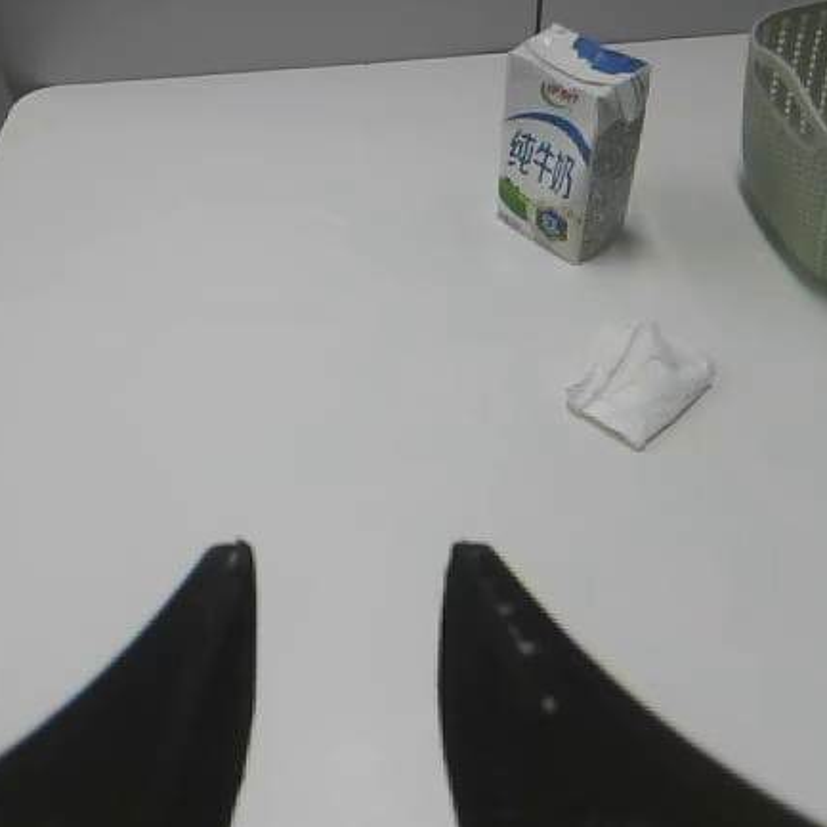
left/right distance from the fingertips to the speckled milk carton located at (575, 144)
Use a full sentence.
Laterally, the speckled milk carton lies away from the gripper tips by 112 mm to the right.
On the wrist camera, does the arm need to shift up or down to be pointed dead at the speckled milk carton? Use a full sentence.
To aim directly at the speckled milk carton, the end effector must shift, in its own camera frame, up.
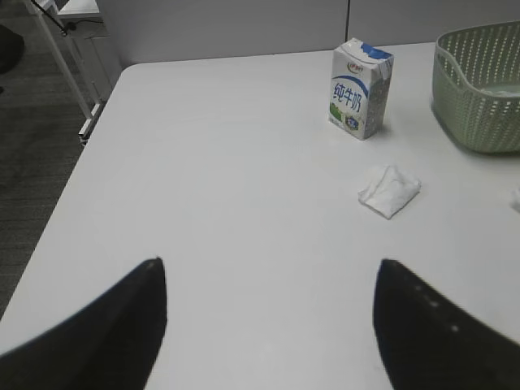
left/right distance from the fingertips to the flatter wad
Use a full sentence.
Laterally, the flatter wad lies away from the gripper tips by 131 mm to the right.
